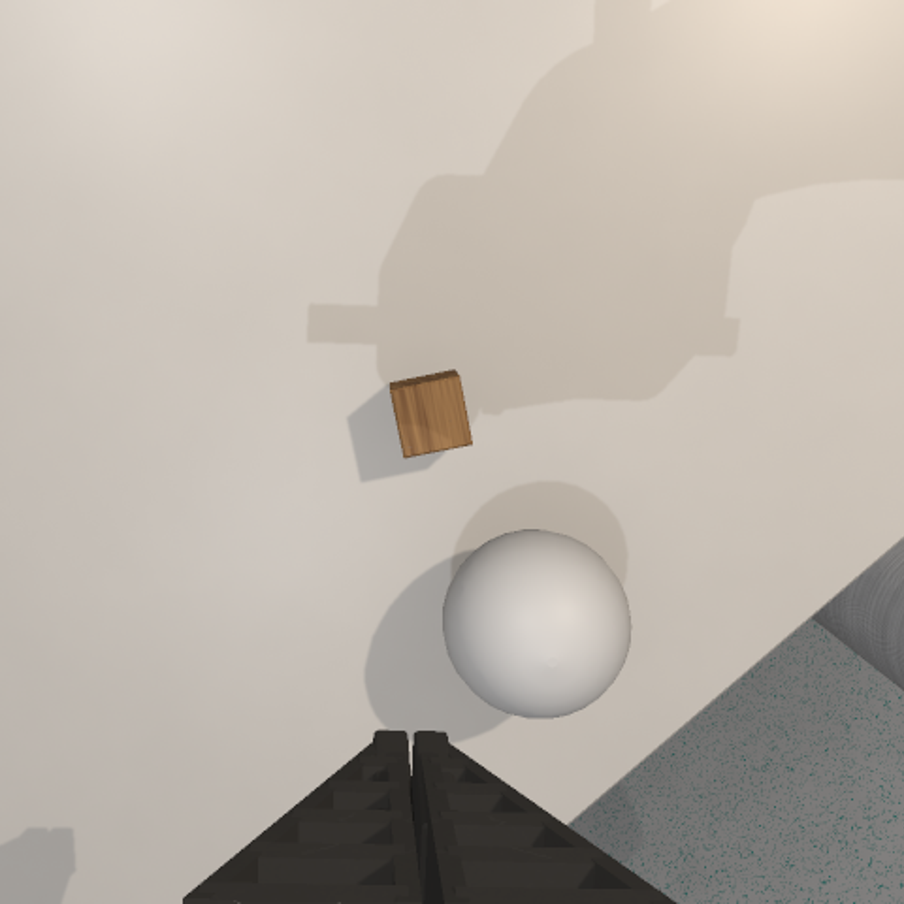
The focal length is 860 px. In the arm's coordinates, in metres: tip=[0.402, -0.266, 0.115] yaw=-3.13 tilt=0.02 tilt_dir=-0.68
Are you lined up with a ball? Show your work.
Ball: at (537, 624)
Spot straight below the gripper: (398, 527)
Error right in the image ≈ 0.044 m
Error up in the image ≈ -0.013 m
Image right, in the arm's axes = (cos(yaw), sin(yaw)) = (cos(-3.13), sin(-3.13)) = (-1.000, -0.012)
Image up, in the arm's axes = (-sin(yaw), cos(yaw)) = (0.012, -1.000)
Move = error right · image right + error up · image up = 0.044 · (-1.000, -0.012) + (-0.013) · (0.012, -1.000) = (-0.044, 0.012) m
Target = tip + move = (0.402, -0.266) + (-0.044, 0.012) = (0.358, -0.254) m
Length of the move = √((-0.044)² + 0.012²) = 0.046 m
Lined up (within 0.02 m)? 0.046 ≥ 0.02, so no
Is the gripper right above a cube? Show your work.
Cube: at (430, 413)
Spot straight below the gripper: (398, 527)
Error right in the image ≈ 0.010 m
Error up in the image ≈ 0.050 m
Image right, in the arm's axes = (cos(yaw), sin(yaw)) = (cos(-3.13), sin(-3.13)) = (-1.000, -0.012)
Image up, in the arm's axes = (-sin(yaw), cos(yaw)) = (0.012, -1.000)
Move = error right · image right + error up · image up = 0.010 · (-1.000, -0.012) + 0.050 · (0.012, -1.000) = (-0.009, -0.050) m
Target = tip + move = (0.402, -0.266) + (-0.009, -0.050) = (0.393, -0.316) m
Length of the move = √((-0.009)² + (-0.050)²) = 0.051 m
Lined up (within 0.02 m)? 0.051 ≥ 0.02, so no
